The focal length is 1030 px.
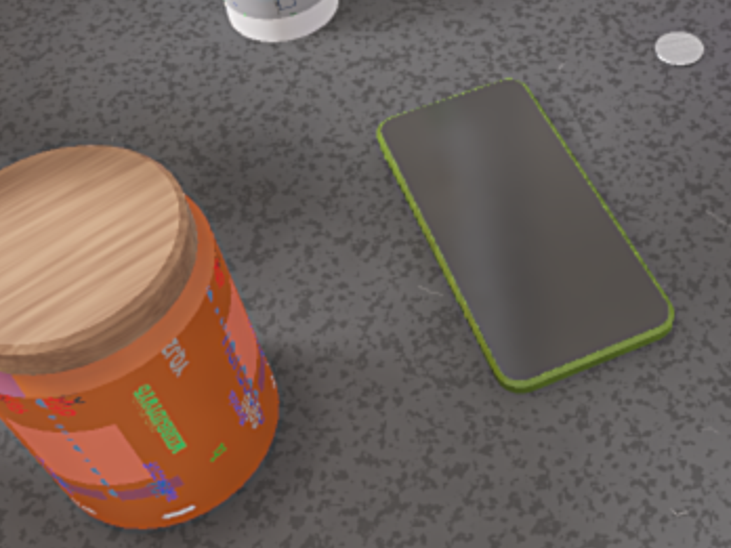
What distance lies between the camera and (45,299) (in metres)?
0.308

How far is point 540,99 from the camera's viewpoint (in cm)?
49.4

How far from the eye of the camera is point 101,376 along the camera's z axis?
311 mm

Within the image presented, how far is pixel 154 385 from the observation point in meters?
0.323

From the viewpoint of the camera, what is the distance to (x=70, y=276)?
31.1cm

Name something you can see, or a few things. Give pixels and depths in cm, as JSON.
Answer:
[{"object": "jar", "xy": [103, 332], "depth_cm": 30.1}, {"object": "phone", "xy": [521, 236], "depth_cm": 43.6}]

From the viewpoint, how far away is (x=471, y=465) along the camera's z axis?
0.388 m
